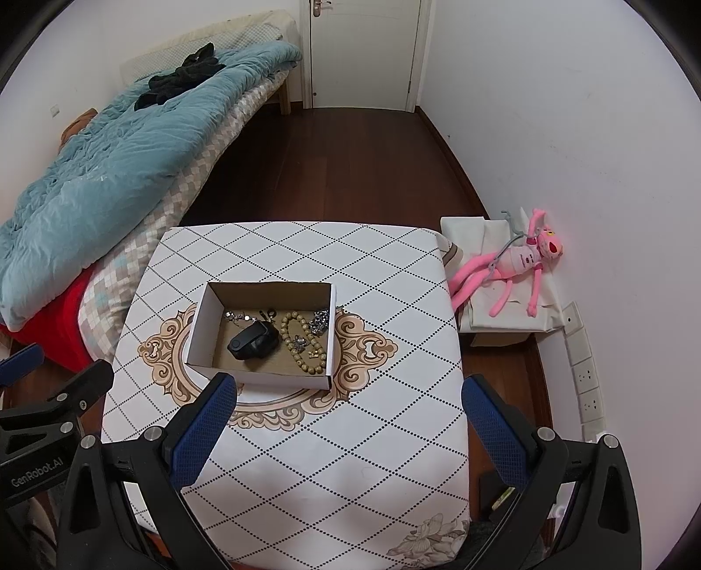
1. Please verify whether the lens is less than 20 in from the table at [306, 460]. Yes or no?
Yes.
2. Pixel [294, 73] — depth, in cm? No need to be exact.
Around 152 cm.
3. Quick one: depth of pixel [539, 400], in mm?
Looks like 691 mm.
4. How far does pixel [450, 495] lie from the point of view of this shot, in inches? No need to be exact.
It's 10 in away.
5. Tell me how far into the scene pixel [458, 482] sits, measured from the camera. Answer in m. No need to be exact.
Roughly 0.27 m from the viewpoint.
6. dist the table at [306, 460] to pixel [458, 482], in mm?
Close to 200 mm.
